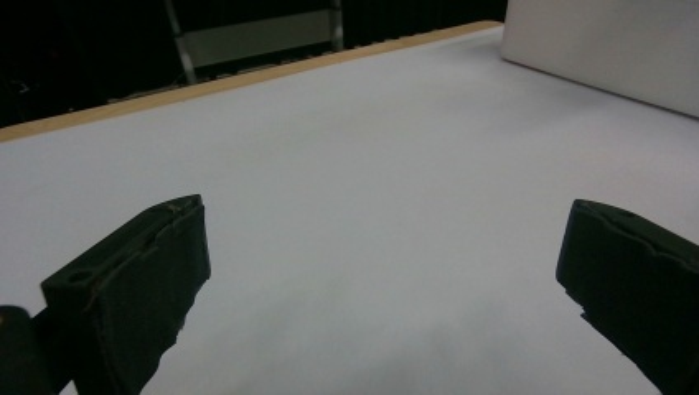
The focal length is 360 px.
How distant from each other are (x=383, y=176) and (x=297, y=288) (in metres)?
0.114

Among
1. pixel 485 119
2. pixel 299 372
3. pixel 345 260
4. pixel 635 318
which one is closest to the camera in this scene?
pixel 635 318

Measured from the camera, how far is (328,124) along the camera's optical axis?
338mm

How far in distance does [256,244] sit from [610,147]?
29.1 centimetres

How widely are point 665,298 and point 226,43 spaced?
5.970 feet

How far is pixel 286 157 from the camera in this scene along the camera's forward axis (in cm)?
29.4

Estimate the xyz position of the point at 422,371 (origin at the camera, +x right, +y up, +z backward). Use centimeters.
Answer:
(3.2, -7.6, -15.6)

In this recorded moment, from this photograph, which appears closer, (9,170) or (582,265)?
(582,265)

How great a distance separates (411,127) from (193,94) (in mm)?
276

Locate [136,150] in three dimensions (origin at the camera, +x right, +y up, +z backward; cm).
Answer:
(-18.6, 4.2, -31.0)

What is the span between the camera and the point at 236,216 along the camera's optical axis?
0.783 ft

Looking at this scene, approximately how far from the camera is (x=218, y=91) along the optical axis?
1.439 feet

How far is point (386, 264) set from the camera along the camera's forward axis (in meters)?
0.204

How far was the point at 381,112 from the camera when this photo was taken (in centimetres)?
35.3

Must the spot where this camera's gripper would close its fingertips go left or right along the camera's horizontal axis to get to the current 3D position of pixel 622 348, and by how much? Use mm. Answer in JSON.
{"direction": "right", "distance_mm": 48}

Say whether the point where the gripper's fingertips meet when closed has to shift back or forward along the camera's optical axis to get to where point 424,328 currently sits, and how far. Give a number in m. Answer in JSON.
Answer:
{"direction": "forward", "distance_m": 0.059}

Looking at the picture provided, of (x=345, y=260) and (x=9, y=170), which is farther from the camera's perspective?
(x=9, y=170)

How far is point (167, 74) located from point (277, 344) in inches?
68.01

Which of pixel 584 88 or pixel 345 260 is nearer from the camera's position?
pixel 345 260

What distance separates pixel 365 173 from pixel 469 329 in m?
0.138

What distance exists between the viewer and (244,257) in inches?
8.27

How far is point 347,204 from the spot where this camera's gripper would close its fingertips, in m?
0.132

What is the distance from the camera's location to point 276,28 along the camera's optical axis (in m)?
1.695

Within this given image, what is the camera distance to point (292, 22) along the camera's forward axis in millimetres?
1714

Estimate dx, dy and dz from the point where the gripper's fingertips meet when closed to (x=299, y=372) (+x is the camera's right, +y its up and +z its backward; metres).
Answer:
(-0.032, -0.070, -0.044)

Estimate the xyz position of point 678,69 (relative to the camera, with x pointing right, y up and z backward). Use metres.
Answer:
(0.293, 0.115, -0.318)

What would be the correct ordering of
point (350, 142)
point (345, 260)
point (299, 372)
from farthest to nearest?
point (350, 142)
point (345, 260)
point (299, 372)
